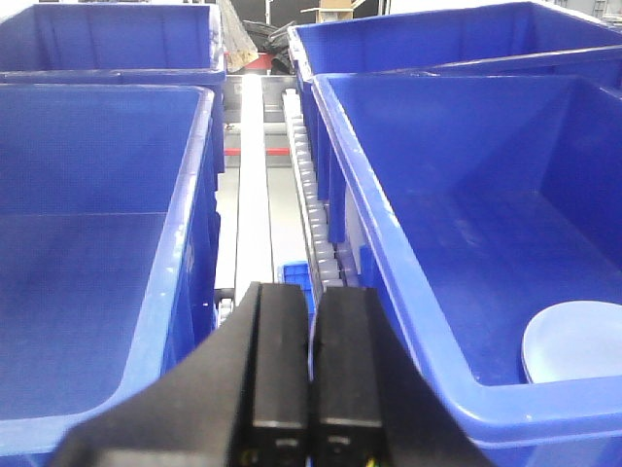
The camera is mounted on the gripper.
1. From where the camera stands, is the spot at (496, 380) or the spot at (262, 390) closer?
the spot at (262, 390)
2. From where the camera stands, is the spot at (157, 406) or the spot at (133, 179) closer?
the spot at (157, 406)
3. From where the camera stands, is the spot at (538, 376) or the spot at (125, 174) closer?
the spot at (538, 376)
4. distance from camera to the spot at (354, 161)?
~385 millimeters
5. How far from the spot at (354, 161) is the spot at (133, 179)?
~317 millimeters
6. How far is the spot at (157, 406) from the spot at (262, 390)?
~19 millimeters
